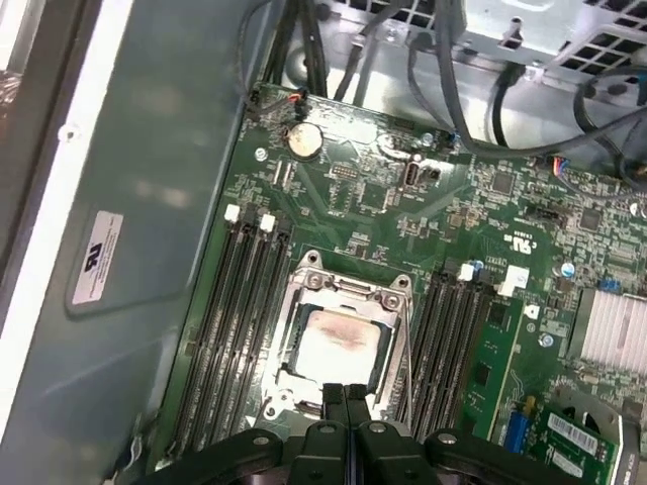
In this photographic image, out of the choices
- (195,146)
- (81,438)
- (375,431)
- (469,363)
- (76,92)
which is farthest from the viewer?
(469,363)

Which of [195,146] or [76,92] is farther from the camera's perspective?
[195,146]

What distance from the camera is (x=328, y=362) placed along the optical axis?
0.751 ft

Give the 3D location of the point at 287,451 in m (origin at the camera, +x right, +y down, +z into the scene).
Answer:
(-0.009, 0.056, 0.109)

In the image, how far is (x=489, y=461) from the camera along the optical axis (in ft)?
0.32

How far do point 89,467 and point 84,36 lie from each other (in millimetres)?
169

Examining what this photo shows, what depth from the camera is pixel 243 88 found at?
212 mm

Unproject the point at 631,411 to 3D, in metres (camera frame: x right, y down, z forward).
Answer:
(0.187, 0.099, 0.239)

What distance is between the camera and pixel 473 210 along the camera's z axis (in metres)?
0.24

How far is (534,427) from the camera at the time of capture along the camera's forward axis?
0.717ft

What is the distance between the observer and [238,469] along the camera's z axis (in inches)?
3.82

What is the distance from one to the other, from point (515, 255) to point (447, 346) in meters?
0.07

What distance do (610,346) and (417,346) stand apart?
11.0 centimetres

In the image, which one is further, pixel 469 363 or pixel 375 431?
pixel 469 363

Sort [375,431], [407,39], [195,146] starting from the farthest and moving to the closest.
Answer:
[407,39] → [195,146] → [375,431]

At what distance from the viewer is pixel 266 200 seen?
24.0 cm

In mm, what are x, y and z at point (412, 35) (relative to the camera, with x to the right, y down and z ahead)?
(59, -136, 256)

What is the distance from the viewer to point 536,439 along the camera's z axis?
0.21 m

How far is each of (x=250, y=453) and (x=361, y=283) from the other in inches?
5.59

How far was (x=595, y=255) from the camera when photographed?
0.794 feet

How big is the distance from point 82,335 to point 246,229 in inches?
4.32

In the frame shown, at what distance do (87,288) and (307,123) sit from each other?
0.507ft

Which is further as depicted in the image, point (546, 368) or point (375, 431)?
point (546, 368)
